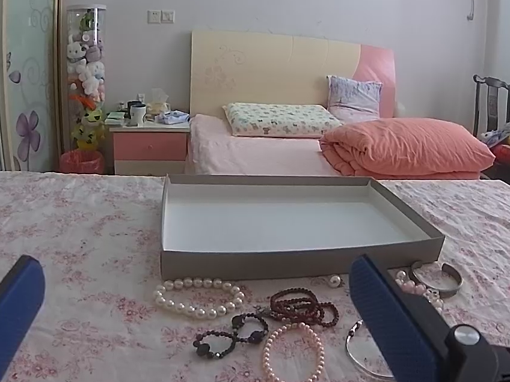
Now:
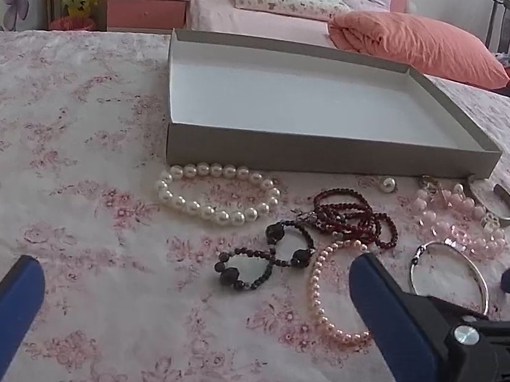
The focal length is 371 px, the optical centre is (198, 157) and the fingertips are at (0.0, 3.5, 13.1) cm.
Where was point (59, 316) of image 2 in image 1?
[86, 375]
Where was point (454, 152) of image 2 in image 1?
[400, 245]
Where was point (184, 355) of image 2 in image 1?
out of view
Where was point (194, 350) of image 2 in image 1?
out of view
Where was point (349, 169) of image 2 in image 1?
[303, 273]
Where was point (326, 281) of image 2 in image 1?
[275, 351]
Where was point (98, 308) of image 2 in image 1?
[113, 370]
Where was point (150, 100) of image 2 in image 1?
[150, 233]
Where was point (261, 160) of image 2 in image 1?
[232, 272]
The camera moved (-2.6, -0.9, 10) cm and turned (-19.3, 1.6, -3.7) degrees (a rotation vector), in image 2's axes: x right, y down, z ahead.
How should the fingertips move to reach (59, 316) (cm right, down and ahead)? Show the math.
In image 1: (86, 375)
Lens distortion: too large to triangulate
Depth by eye ≈ 15.8 cm
Right of the camera ≈ -6.7 cm
Down from the camera ≈ 7.7 cm
Offset = (right, down, depth) − fingertips = (-6.7, 7.7, 15.8) − (0.0, 3.5, 13.1) = (-6.7, 4.2, 2.7) cm
Would closing now pinch that exact spot? no
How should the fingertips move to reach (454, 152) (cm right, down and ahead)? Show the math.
In image 1: (400, 245)
Lens distortion: too large to triangulate
Depth by eye ≈ 26.3 cm
Right of the camera ≈ 22.0 cm
Down from the camera ≈ -0.4 cm
Offset = (right, down, depth) − fingertips = (22.0, -0.4, 26.3) − (0.0, 3.5, 13.1) = (22.0, -3.9, 13.2) cm
Would closing now pinch that exact spot? no
